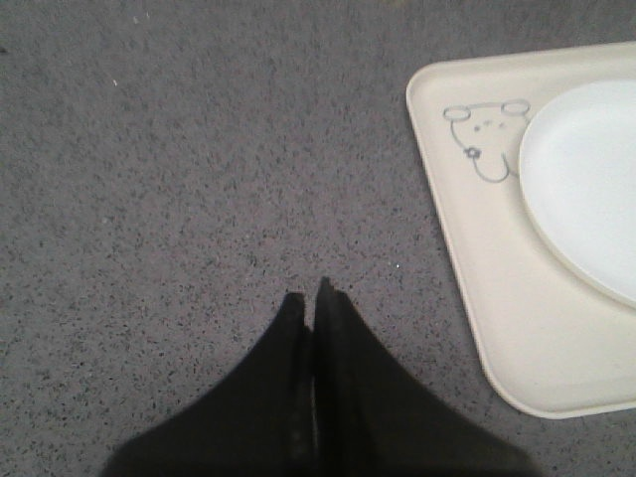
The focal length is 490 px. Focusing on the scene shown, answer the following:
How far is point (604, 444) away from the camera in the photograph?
0.263m

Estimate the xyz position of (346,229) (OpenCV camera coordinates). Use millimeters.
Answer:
(19, 9, 335)

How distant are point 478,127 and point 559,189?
7.5 cm

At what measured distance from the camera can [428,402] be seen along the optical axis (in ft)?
0.240

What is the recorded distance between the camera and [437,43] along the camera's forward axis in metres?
0.431

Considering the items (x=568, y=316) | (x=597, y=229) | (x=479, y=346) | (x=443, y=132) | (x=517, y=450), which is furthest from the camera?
(x=443, y=132)

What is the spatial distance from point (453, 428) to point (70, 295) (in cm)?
30.2

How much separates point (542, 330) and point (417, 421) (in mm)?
261

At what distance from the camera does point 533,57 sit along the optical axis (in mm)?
404

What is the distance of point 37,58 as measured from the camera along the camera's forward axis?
427 mm

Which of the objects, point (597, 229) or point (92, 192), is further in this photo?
point (92, 192)

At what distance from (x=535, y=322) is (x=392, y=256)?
0.094m

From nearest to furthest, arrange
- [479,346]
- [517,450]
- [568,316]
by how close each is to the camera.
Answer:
[517,450]
[479,346]
[568,316]

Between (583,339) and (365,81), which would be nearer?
(583,339)

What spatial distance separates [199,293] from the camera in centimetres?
31.0

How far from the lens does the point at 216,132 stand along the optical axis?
1.253 feet

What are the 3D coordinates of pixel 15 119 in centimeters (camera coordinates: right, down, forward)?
(-24.1, -7.7, 39.0)

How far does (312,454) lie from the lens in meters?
0.075

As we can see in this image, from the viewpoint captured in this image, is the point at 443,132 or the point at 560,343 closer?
the point at 560,343

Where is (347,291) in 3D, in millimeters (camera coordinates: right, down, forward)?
(18, 48, 311)

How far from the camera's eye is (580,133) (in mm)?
371

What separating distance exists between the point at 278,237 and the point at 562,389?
0.632 feet

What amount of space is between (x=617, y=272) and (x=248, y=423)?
312 mm
